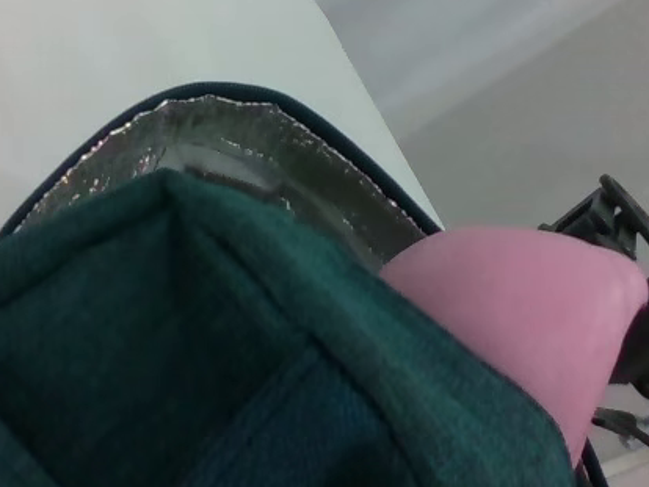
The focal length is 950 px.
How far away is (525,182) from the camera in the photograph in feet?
5.192

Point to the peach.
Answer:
(522,313)

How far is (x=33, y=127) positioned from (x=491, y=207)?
4.106ft

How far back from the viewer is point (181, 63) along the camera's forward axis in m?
0.577

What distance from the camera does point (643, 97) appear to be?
1507 mm

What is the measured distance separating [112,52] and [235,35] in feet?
0.552

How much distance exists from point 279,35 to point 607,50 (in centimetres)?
90.9

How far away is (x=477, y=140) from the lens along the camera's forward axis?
1.594m

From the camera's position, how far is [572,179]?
1560mm

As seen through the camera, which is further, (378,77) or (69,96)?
(378,77)

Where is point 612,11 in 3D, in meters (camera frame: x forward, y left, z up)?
(1.487, -0.437, 0.355)

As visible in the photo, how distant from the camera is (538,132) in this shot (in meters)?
1.561

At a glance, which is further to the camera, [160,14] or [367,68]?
[367,68]

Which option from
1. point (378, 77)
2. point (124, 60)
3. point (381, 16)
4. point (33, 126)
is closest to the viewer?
point (33, 126)

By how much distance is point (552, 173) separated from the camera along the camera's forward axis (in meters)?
1.567

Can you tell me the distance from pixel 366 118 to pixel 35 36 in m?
0.390

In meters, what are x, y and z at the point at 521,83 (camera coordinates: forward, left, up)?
(1.553, -0.315, 0.258)

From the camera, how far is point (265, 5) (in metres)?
0.744
